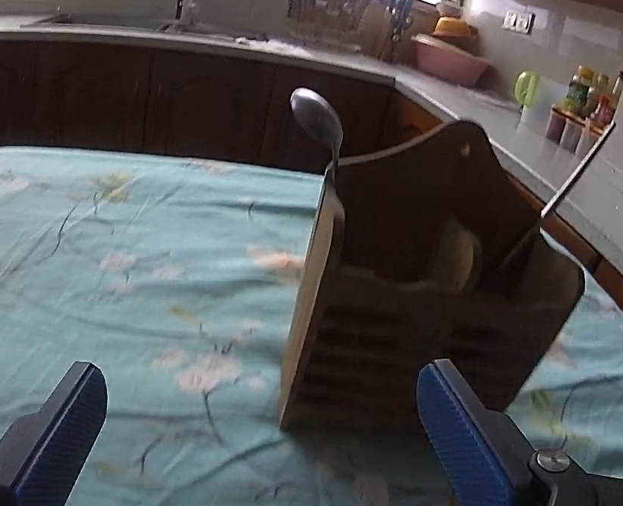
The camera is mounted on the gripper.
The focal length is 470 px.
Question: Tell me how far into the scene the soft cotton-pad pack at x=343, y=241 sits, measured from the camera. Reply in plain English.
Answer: This photo doesn't show any soft cotton-pad pack.

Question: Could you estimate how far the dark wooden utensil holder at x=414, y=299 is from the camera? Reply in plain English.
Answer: That's 8.4 inches.

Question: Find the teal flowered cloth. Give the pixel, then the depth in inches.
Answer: x=74, y=269, 13.2 inches

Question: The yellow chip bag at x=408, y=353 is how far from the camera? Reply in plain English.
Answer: This photo doesn't show any yellow chip bag.

